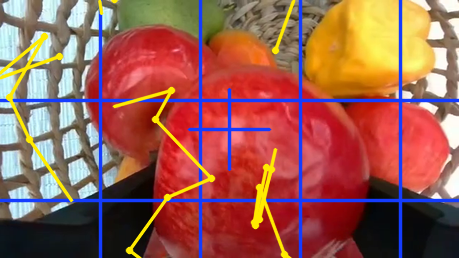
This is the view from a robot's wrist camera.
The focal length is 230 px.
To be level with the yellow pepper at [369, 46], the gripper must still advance 0.065 m.
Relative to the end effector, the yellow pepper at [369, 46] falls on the right.
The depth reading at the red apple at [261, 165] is 0.067 m.
